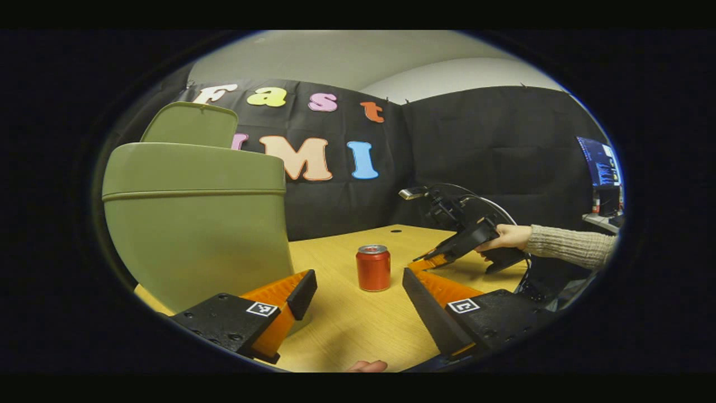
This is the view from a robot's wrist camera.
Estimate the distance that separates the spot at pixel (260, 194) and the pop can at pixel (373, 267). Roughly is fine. 22 cm
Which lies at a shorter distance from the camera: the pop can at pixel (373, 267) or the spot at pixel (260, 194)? the spot at pixel (260, 194)
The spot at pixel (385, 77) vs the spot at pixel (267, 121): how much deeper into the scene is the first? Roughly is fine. 118 cm
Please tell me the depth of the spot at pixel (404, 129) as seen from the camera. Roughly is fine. 118 cm
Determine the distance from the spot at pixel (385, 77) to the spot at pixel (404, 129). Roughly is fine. 162 cm
